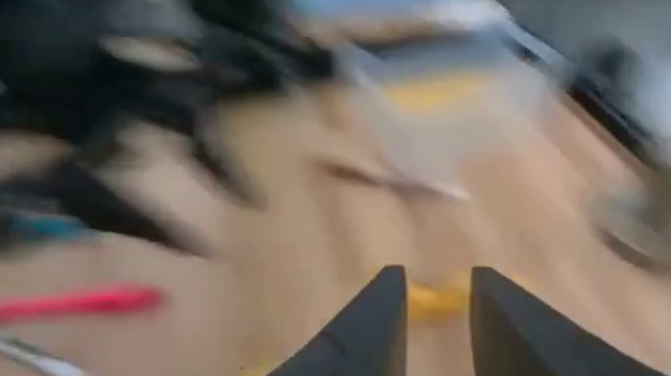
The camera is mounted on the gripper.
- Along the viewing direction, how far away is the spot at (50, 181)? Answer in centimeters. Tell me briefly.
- From the viewpoint of this photo, the spot at (50, 181) is 26.9 cm away.
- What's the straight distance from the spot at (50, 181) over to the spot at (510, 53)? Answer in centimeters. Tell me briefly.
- Between the spot at (50, 181) and the spot at (510, 53), the distance is 46.9 cm.
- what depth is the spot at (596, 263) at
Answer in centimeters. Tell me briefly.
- Seen from the camera, the spot at (596, 263) lies at a depth of 40.0 cm.
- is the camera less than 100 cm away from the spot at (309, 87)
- yep
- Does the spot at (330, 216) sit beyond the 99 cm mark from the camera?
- nope
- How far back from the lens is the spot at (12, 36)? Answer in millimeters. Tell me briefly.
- The spot at (12, 36) appears at a camera distance of 268 mm.
